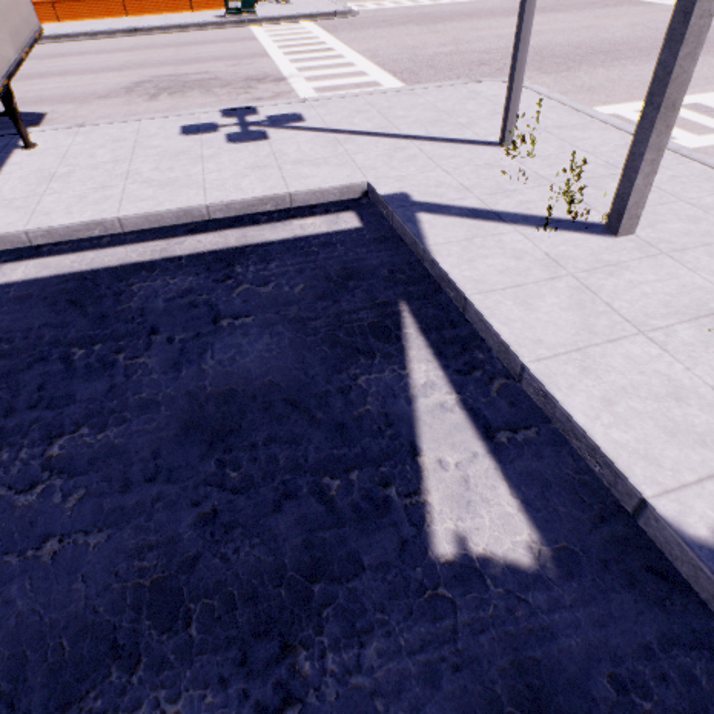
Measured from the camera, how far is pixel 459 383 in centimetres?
533

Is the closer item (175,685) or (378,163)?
(175,685)

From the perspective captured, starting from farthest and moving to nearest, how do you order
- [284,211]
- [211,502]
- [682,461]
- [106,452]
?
[284,211] > [106,452] > [211,502] > [682,461]

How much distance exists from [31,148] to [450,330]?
9.11m

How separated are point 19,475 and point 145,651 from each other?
220 centimetres

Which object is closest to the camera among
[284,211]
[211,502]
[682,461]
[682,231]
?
[682,461]

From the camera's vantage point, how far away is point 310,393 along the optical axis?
5.25 metres

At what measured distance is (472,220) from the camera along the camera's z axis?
6.51 m

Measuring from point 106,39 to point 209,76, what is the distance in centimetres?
1063

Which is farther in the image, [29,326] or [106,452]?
[29,326]

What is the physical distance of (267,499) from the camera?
439 cm

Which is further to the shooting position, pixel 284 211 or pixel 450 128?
pixel 450 128

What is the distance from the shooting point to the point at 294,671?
346 centimetres

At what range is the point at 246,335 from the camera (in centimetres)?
592

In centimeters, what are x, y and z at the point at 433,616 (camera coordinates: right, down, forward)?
(57, 193, 370)

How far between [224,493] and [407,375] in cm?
226

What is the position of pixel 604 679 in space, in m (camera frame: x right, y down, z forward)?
(1.69, 2.20, 3.40)

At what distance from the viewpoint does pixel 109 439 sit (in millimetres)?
4870

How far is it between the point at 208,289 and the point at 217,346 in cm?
117

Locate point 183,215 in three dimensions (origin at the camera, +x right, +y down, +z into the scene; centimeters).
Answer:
(-258, -211, 726)

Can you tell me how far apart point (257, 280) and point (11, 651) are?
463cm

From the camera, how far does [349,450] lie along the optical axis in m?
4.74

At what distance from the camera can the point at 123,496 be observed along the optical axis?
443 cm
